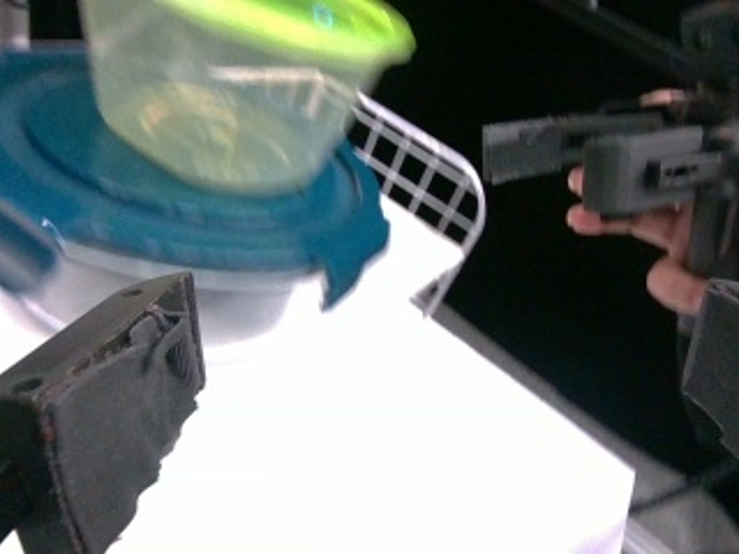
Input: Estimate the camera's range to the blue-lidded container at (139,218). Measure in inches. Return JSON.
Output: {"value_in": 6.0}
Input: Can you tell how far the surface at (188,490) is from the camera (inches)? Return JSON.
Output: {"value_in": 13.5}
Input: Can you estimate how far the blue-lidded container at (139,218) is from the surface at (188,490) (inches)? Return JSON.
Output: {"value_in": 10.1}
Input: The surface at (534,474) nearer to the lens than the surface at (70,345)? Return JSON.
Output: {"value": false}
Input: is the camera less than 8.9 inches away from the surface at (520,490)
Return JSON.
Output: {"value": false}
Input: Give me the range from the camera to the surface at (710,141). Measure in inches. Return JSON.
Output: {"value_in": 6.3}
